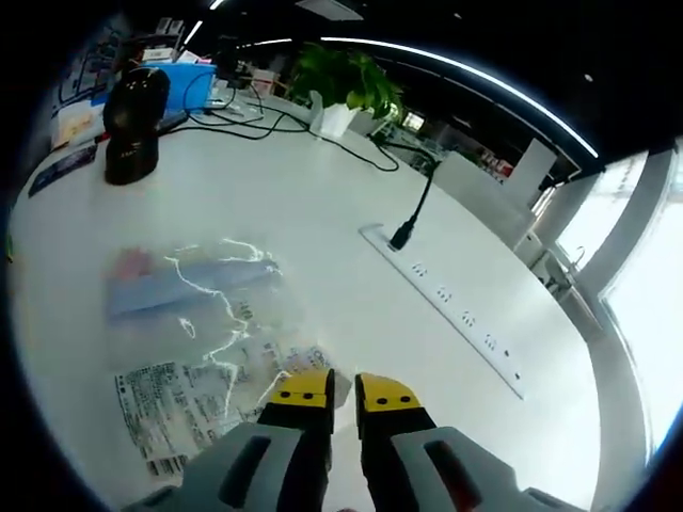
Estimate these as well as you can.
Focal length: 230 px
1. How much distance lies between the white table located at [448, 352] and the potted plant located at [342, 77], point to point? I need it in cm. Just the number.
66.0
2. The power strip located at [448, 299] is how far from the camera? I need it in cm. Just the number.
24.7
3. Please determine whether the white table located at [448, 352] is closer to the camera than the potted plant located at [342, 77]. Reply YES or NO.
YES
4. Distance from the power strip located at [448, 299] to pixel [524, 333]? I need it in cm. Just the number.
17.9
5. Taking depth into account, what's the distance between pixel [462, 136] and pixel [356, 249]? I need it in cm. Just the number.
522.2
6. Which lies at a shorter distance from the camera: pixel [428, 259] or pixel [356, 249]?
pixel [356, 249]
7. What's the length of the vector from pixel [175, 258] to pixel [428, 259]? I need it in cm. Just the number.
28.7
